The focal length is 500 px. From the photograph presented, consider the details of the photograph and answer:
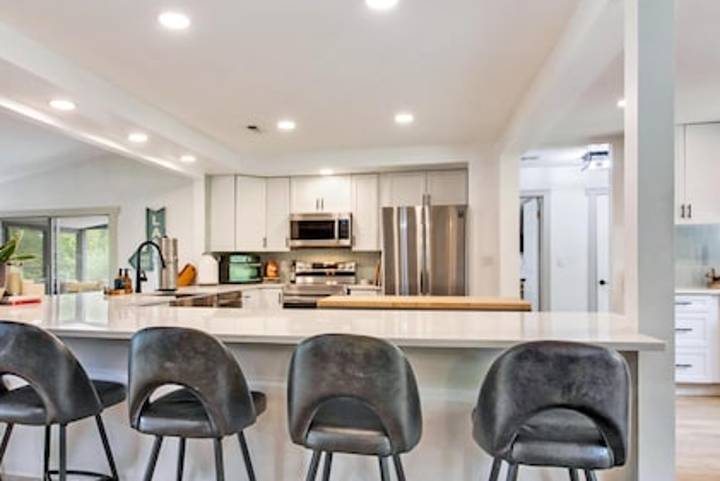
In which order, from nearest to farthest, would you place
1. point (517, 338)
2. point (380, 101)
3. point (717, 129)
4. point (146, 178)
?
point (517, 338), point (380, 101), point (717, 129), point (146, 178)

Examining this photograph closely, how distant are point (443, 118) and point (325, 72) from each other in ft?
4.69

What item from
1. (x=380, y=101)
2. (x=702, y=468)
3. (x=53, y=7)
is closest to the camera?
(x=53, y=7)

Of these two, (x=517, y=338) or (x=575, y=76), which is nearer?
(x=517, y=338)

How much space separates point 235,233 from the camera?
5791mm

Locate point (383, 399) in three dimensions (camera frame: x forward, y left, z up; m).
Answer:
(1.47, -0.06, -0.47)

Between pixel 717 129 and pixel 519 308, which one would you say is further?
pixel 717 129

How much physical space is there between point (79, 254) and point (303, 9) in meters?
5.23

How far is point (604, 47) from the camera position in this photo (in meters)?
2.52

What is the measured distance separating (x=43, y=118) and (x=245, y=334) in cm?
273

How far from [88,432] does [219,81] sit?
7.57 feet

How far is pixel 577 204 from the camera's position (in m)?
6.81

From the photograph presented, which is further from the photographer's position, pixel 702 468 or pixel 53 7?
pixel 702 468

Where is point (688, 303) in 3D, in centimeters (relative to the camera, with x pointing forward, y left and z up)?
(446, -276, -55)

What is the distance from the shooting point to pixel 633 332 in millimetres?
1817

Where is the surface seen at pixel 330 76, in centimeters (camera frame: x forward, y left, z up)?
(334, 20, 107)

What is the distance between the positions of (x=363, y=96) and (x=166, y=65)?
1.39 meters

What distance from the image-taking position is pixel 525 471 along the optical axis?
6.16 ft

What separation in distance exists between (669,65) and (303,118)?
2919 mm

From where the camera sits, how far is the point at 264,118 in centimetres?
429

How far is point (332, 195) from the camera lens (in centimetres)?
576

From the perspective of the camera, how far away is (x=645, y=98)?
1.88 m

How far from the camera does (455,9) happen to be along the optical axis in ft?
8.17
